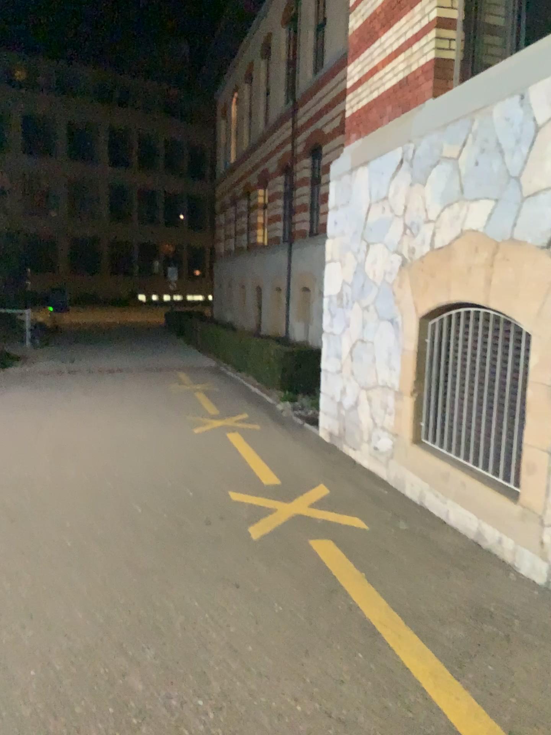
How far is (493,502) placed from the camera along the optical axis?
3.74 meters

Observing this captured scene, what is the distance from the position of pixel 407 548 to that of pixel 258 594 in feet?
3.53

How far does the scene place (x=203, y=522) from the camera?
422 centimetres

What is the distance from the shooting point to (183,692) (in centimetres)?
241

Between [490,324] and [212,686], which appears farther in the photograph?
[490,324]

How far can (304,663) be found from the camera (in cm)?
259

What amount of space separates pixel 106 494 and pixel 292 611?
7.46 ft

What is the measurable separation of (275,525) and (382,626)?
1.39 m

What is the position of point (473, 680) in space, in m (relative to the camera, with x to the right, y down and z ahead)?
(0.80, 1.29, 2.47)

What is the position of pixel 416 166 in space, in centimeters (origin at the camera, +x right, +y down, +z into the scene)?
(106, -144, 461)

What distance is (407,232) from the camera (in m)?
4.75

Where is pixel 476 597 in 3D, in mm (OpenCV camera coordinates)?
(1034, 1216, 3146)

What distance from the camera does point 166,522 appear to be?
4.22 meters

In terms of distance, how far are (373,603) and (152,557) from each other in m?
1.35

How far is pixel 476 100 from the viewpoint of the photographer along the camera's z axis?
3.84 metres

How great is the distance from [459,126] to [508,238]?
1.01m

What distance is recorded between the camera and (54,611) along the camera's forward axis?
3.03 metres

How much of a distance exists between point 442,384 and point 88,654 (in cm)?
288

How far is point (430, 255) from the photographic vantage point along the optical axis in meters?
4.44
